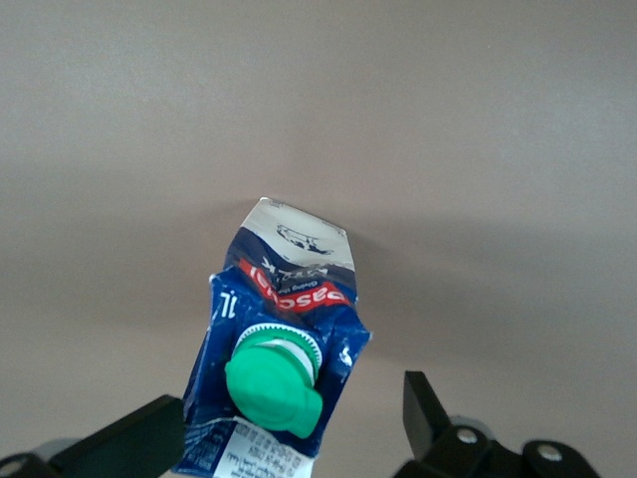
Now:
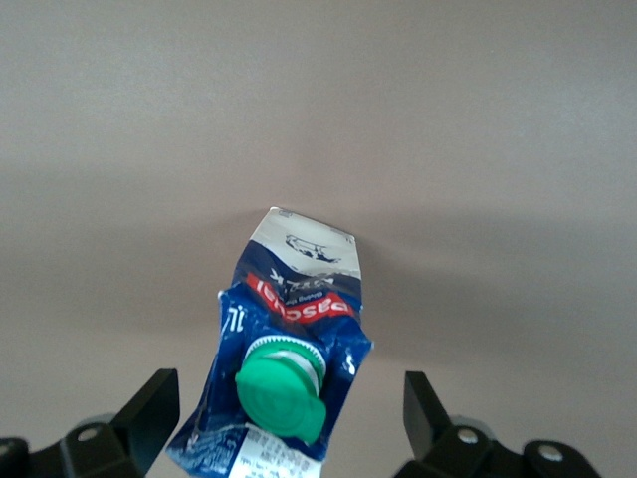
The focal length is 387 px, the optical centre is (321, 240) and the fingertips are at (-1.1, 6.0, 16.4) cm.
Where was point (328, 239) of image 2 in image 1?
[320, 231]
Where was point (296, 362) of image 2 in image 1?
[291, 351]
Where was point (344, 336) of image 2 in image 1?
[342, 326]
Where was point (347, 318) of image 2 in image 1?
[345, 307]
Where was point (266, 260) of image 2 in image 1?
[257, 247]
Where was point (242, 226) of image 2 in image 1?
[230, 216]
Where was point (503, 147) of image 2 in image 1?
[497, 144]
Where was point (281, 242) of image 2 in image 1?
[272, 231]
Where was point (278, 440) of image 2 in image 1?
[268, 435]
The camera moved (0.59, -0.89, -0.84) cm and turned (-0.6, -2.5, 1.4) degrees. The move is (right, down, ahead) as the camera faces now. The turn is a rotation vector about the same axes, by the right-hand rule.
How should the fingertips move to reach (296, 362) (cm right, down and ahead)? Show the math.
In image 1: (291, 351)
Lens distortion: small
Corrected for the turn = (291, 351) rotated by (0.6, 2.5, -1.4) degrees = (311, 347)
Parallax in x = 311 - 296 = 15 px
Pixels from centre = 311 - 321 = -10 px
Depth = (focal length * move right - pixels from centre * move ahead) / parallax = (387 * 0.59 - (-10) * (-0.84)) / 15 = (228.33 - 8.4) / 15 = 219.93 / 15 = 14.7 cm
Right of the camera = (x - centre x) * depth / focal length = (296 - 321) * 14.7 / 387 = -0.9 cm
Down from the camera = (y - centre y) * depth / focal length = (362 - 240) * 14.7 / 387 = 4.6 cm
From the fingertips = (right, down, depth) - fingertips = (-0.9, 4.6, 14.7) - (-1.1, 6.0, 16.4) = (0.2, -1.4, -1.7) cm
Would the fingertips close on that exact spot? maybe
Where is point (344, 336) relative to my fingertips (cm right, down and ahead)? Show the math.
In image 1: (342, 326)
Lens distortion: small
Corrected for the turn = (342, 326) rotated by (0.6, 2.5, -1.4) degrees = (361, 321)
Parallax in x = 361 - 344 = 17 px
Pixels from centre = 361 - 321 = 40 px
Depth = (focal length * move right - pixels from centre * move ahead) / parallax = (387 * 0.59 - 40 * (-0.84)) / 17 = (228.33 - (-33.6)) / 17 = 261.93 / 17 = 15.4 cm
Right of the camera = (x - centre x) * depth / focal length = (344 - 321) * 15.4 / 387 = 0.9 cm
Down from the camera = (y - centre y) * depth / focal length = (336 - 240) * 15.4 / 387 = 3.8 cm
From the fingertips = (right, down, depth) - fingertips = (0.9, 3.8, 15.4) - (-1.1, 6.0, 16.4) = (2.0, -2.2, -1.0) cm
Would the fingertips close on that exact spot? no
